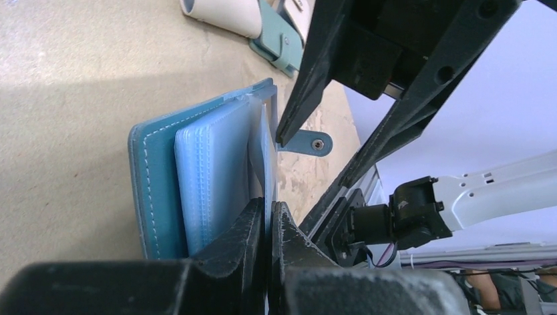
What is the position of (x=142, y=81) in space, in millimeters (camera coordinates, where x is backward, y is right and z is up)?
(-210, -98, 55)

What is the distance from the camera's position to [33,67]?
0.154m

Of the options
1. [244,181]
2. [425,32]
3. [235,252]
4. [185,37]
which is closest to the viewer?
[235,252]

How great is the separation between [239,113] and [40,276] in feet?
0.338

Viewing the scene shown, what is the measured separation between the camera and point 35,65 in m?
0.155

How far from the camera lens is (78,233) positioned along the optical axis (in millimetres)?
155

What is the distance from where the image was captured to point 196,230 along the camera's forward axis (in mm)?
106

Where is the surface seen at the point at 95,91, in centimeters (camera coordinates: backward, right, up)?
(-17.9, -11.3, 4.1)

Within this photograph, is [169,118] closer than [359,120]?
Yes

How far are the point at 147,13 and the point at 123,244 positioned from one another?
0.174m

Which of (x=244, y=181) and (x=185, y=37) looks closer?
(x=244, y=181)

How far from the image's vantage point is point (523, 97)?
551 mm

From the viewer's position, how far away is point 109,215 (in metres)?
0.170

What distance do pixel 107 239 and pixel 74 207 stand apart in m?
0.025

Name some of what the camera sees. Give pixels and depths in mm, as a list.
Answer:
- open holder [154,184]: 100 mm

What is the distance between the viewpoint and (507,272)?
657 millimetres

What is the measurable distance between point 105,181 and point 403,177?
684 millimetres

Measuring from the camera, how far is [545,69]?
525 mm
